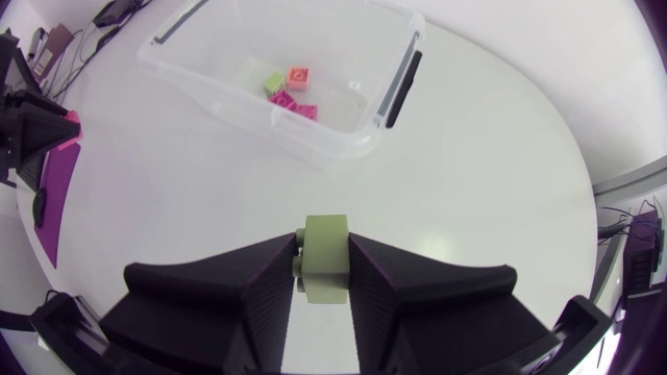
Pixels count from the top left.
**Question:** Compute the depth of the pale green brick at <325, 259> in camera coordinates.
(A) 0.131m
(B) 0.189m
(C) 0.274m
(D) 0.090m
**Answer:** (D) 0.090m

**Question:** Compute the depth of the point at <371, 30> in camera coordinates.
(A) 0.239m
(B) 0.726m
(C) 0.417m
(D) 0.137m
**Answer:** (A) 0.239m

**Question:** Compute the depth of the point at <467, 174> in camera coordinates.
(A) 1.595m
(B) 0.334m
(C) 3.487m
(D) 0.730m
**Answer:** (B) 0.334m

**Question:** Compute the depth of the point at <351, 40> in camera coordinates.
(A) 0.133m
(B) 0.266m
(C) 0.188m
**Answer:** (B) 0.266m

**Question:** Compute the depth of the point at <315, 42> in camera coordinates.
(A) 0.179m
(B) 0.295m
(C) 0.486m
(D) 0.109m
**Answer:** (B) 0.295m

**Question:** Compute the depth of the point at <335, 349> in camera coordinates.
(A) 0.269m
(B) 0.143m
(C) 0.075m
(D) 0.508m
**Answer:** (A) 0.269m

